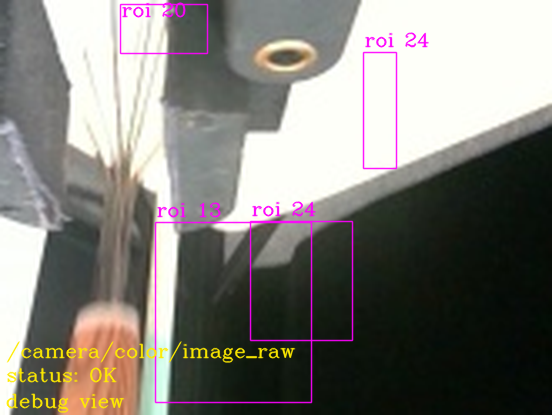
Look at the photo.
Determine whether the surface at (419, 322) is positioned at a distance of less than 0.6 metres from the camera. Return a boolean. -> False
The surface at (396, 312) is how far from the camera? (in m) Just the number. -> 1.51
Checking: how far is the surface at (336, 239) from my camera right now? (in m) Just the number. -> 1.70
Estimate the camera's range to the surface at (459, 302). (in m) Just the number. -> 1.43
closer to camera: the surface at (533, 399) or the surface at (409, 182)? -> surface at (533, 399)
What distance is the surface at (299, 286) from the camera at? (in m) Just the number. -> 1.71
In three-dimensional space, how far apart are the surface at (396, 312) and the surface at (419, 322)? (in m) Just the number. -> 0.06
